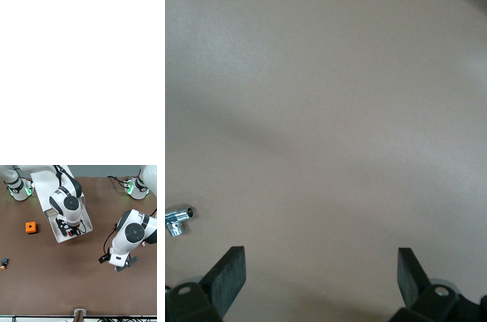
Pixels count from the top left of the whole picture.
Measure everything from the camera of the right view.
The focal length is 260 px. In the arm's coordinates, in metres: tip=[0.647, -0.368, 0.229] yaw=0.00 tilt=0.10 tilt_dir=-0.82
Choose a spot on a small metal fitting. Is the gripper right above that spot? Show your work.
Small metal fitting: pixel (171, 221)
Spot straight below the gripper: (319, 180)
Error right in the image ≈ -0.218 m
Error up in the image ≈ -0.052 m
Image right, in the arm's axes = (cos(yaw), sin(yaw)) = (cos(0.00), sin(0.00)) = (1.000, 0.000)
Image up, in the arm's axes = (-sin(yaw), cos(yaw)) = (0.000, 1.000)
Move = error right × image right + error up × image up = -0.218 × (1.000, 0.000) + (-0.052) × (0.000, 1.000) = (-0.218, -0.052) m
Target = tip + move = (0.647, -0.368) + (-0.218, -0.052) = (0.429, -0.420) m
Distance to move = √((-0.218)² + (-0.052)²) = 0.224 m
Lined up (within 0.02 m)? 0.224 ≥ 0.02, so no
